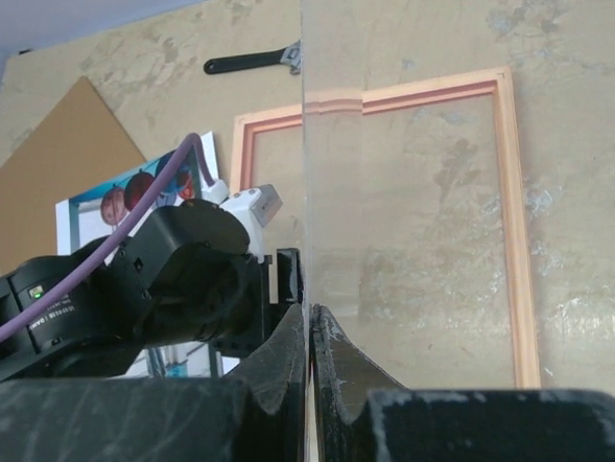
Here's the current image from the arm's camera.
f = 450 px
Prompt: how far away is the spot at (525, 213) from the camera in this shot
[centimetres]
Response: 45.3

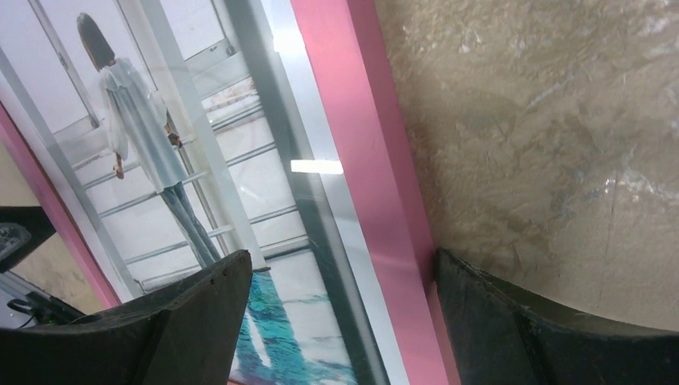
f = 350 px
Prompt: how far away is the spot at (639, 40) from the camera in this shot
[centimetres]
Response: 9.3

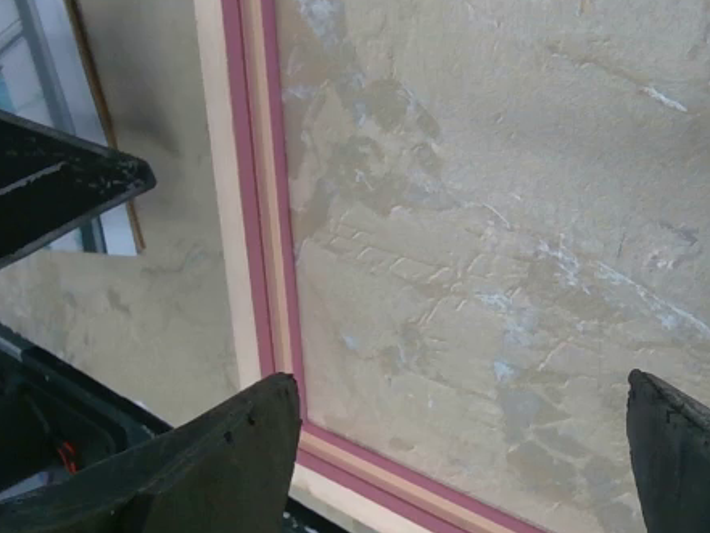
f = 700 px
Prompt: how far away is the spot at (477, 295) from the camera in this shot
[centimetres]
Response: 24.6

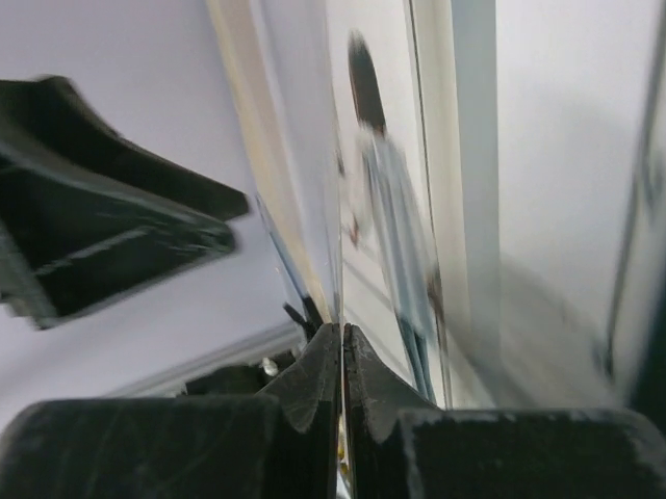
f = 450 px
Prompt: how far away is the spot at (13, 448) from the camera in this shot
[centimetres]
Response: 3.2

